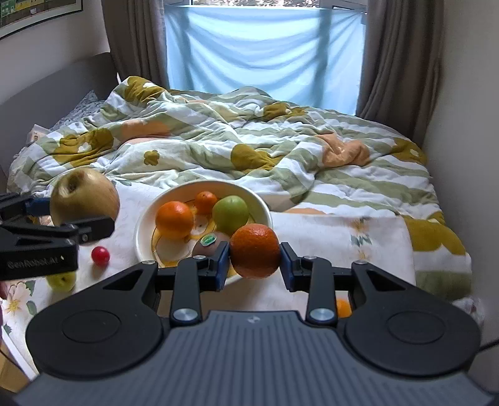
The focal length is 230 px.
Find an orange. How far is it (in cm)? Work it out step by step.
Pixel: (255, 251)
Opposite edges: (230, 252), (279, 249)
Size in pixels = √((279 - 230)² + (252 - 249)²) = 49 px
Actual size ≈ 2.6 cm
Depth = focal length × actual size / size in pixels = 230 × 2.6 / 49 = 12.2 cm
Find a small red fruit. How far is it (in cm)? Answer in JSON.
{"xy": [101, 255], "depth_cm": 27.3}
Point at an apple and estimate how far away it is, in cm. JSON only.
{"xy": [84, 193], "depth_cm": 14.4}
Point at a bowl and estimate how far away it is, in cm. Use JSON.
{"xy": [184, 192], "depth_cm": 36.8}
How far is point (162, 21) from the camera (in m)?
1.059
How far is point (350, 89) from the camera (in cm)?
124.4
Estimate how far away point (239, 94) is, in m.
1.171
